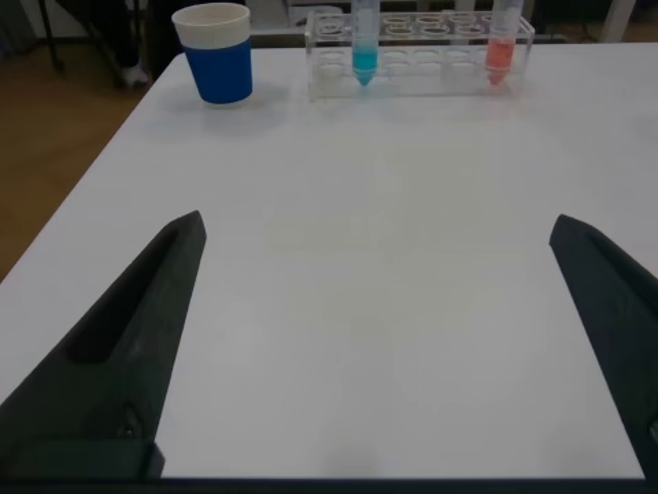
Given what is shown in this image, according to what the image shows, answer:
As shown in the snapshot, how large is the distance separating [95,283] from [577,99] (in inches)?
20.09

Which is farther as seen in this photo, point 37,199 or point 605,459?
point 37,199

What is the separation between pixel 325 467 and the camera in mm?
216

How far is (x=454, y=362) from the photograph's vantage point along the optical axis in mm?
253

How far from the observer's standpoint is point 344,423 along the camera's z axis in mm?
231

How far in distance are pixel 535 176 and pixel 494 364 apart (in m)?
0.203

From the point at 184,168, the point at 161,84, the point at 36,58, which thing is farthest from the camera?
the point at 36,58

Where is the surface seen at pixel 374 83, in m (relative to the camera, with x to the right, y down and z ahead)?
(0.055, -0.194, 0.521)

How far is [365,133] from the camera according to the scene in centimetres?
44.3

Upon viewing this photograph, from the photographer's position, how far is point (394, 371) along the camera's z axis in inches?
9.91

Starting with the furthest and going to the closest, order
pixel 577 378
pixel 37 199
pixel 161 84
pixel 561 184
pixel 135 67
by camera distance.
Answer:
pixel 135 67 → pixel 37 199 → pixel 161 84 → pixel 561 184 → pixel 577 378

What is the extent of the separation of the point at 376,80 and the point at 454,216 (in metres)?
0.251

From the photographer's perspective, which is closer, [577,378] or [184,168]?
[577,378]

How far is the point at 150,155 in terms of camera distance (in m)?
0.430

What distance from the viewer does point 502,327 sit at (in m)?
0.269

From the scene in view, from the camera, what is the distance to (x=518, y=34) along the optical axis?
0.459 meters

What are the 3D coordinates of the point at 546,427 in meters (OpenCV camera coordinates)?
(0.112, 0.093, 0.224)

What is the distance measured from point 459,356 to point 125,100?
233.0cm

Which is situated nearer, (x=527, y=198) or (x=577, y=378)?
(x=577, y=378)

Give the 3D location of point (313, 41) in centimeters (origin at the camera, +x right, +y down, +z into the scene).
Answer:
(-1.7, -22.5, 48.3)

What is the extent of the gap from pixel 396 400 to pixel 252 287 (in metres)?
0.122

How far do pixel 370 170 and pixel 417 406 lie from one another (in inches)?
8.76

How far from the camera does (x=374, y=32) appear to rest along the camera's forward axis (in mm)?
455
